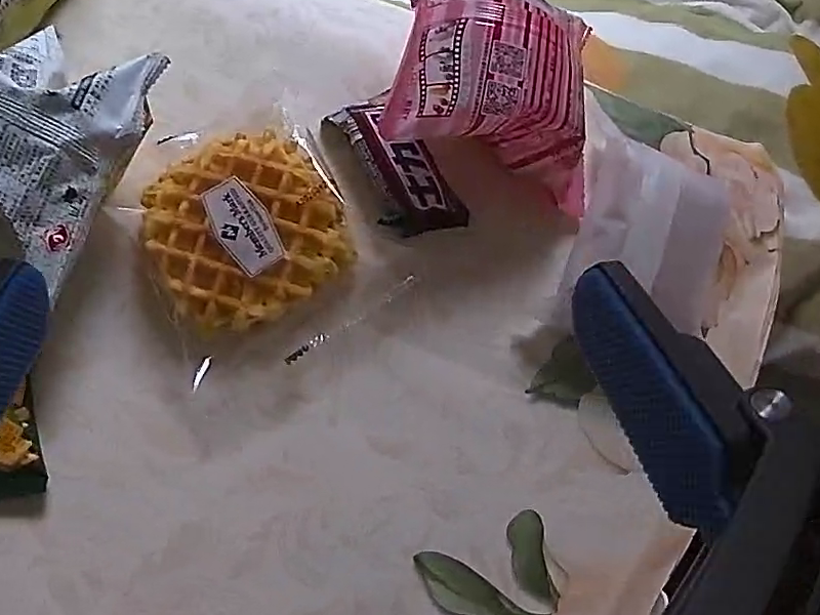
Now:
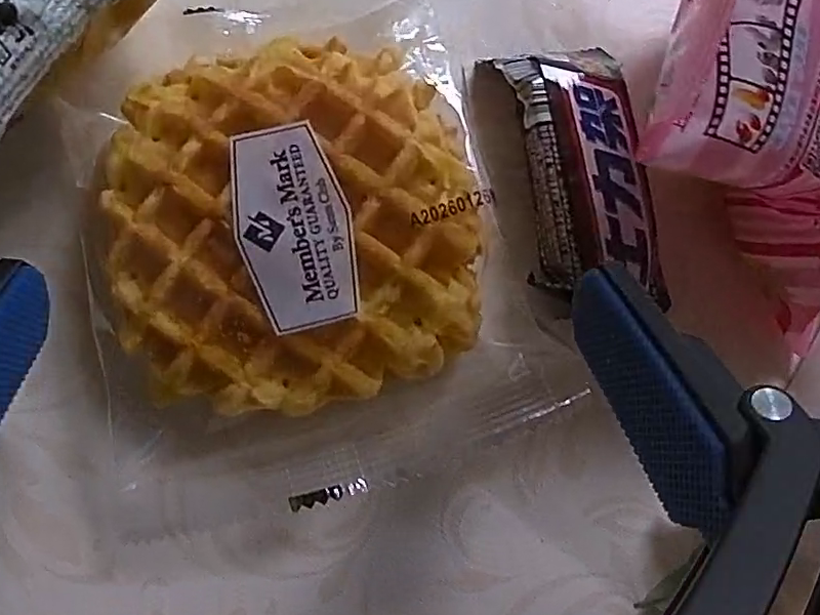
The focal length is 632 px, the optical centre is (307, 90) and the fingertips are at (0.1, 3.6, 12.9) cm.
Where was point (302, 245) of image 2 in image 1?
[249, 232]
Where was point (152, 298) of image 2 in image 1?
[186, 281]
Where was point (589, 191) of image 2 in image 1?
[392, 166]
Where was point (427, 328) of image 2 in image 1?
[324, 255]
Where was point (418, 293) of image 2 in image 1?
[313, 239]
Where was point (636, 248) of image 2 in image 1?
[428, 186]
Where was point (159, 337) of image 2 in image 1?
[196, 299]
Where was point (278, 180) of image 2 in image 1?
[229, 206]
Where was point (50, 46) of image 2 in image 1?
[95, 200]
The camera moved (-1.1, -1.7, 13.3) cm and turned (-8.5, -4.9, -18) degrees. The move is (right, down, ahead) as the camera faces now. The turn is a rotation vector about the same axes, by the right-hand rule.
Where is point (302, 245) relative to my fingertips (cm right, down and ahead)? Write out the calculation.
Match in image 1: (249, 232)
Lens distortion: small
Corrected for the turn = (249, 232) rotated by (8.5, 4.9, 18) degrees = (278, 121)
Shift in y = 121 - 245 = -124 px
Pixels from centre = 121 - 90 = 31 px
Depth = (focal length · move down - pixels from centre · move ahead) / shift = (632 · (-1.7) - 31 · 13.3) / (-124) = (-1074.4 - 412.3) / (-124) = -1486.7 / (-124) = 12.0 cm
Right of the camera = (x - centre x) · depth / focal length = (302 - 307) · 12.0 / 632 = -0.1 cm
Down from the camera = (y - centre y) · depth / focal length = (245 - 90) · 12.0 / 632 = 2.9 cm
From the fingertips = (right, down, depth) - fingertips = (-0.1, 2.9, 12.0) - (0.1, 3.6, 12.9) = (-0.2, -0.7, -0.9) cm
Between the fingers? yes
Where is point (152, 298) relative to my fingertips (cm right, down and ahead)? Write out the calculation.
Match in image 1: (186, 281)
Lens distortion: small
Corrected for the turn = (186, 281) rotated by (8.5, 4.9, 18) degrees = (207, 146)
Shift in y = 146 - 298 = -152 px
Pixels from centre = 146 - 90 = 56 px
Depth = (focal length · move down - pixels from centre · move ahead) / shift = (632 · (-1.7) - 56 · 13.3) / (-152) = (-1074.4 - 744.8) / (-152) = -1819.2 / (-152) = 12.0 cm
Right of the camera ≈ -3.1 cm
Down from the camera ≈ 4.2 cm
From the fingertips = (right, down, depth) - fingertips = (-3.1, 4.2, 12.0) - (0.1, 3.6, 12.9) = (-3.2, 0.6, -0.9) cm
Between the fingers? maybe
